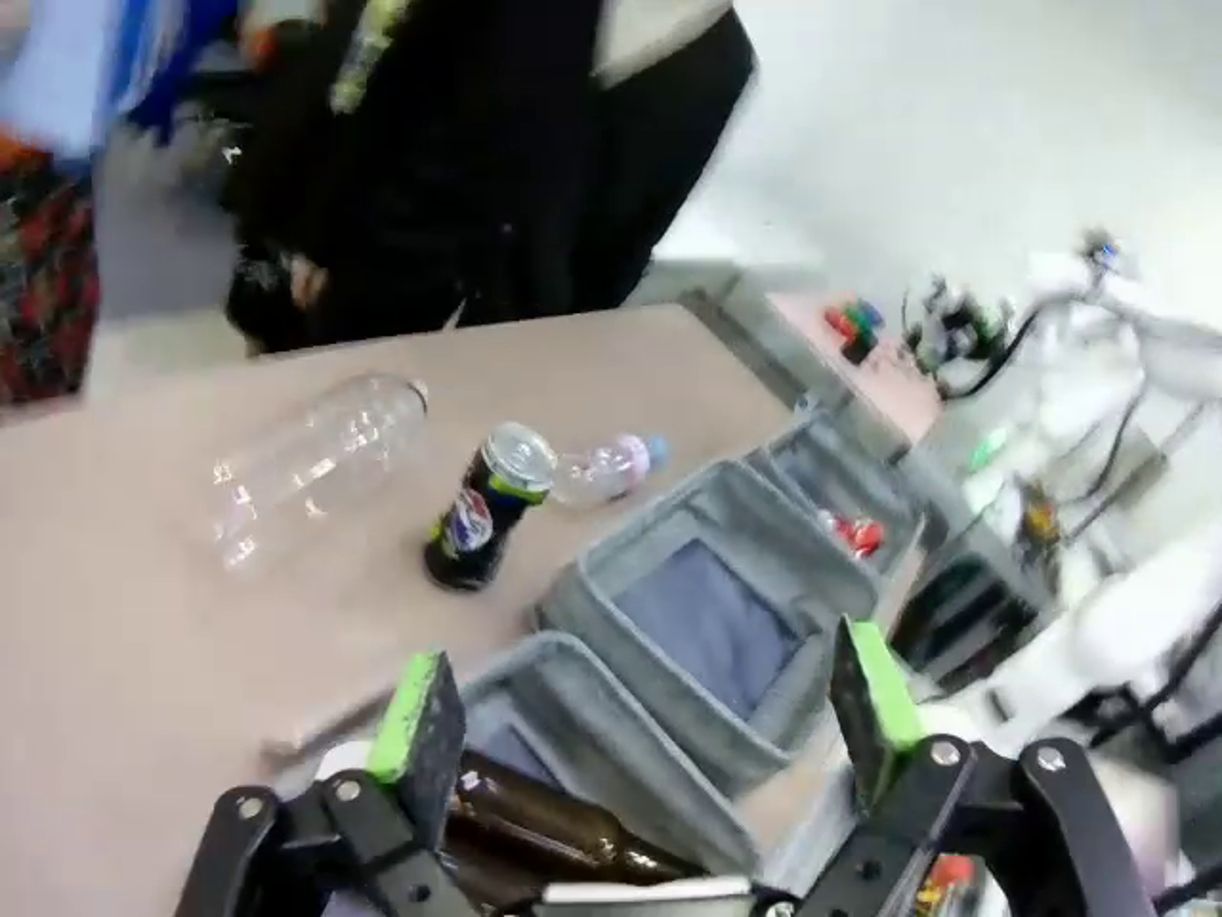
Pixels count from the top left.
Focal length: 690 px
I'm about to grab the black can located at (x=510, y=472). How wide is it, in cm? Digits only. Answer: 4.6
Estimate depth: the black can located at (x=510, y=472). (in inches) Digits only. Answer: 17.9
